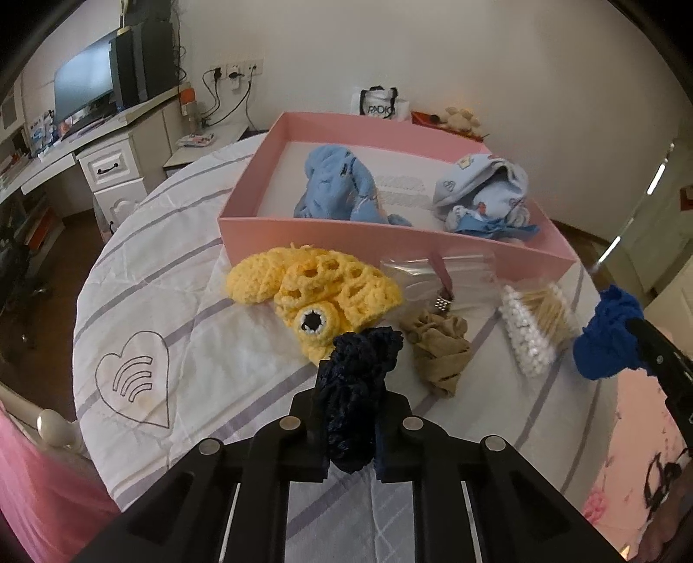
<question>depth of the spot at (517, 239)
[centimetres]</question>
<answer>~19.9 cm.</answer>
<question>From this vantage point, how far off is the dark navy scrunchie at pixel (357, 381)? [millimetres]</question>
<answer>~91 mm.</answer>
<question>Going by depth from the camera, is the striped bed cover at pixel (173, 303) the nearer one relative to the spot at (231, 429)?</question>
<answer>No.</answer>
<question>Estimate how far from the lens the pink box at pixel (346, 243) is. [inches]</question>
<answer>~6.2 in.</answer>
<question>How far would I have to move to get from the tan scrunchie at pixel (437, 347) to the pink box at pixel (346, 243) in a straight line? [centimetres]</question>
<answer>~7.9 cm.</answer>
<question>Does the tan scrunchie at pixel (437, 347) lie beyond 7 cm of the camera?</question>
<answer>Yes.</answer>
